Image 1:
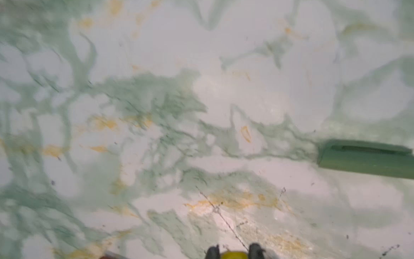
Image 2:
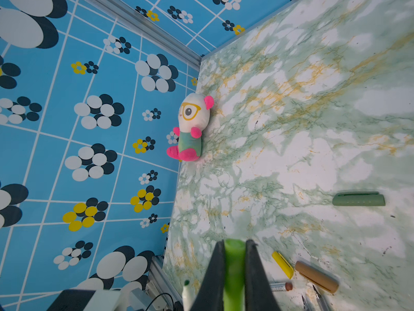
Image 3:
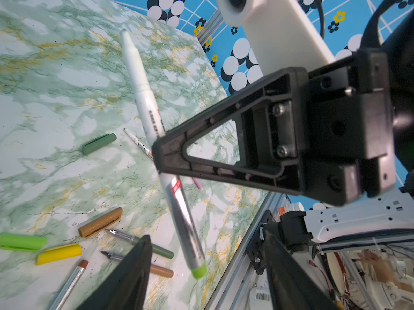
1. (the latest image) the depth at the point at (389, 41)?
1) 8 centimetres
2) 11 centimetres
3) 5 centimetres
2
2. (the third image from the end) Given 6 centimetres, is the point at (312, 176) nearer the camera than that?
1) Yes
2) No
2
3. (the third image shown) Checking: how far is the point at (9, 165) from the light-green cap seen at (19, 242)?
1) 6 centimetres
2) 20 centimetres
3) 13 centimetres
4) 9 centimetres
4
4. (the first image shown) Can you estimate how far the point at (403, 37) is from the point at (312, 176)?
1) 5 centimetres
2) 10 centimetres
2
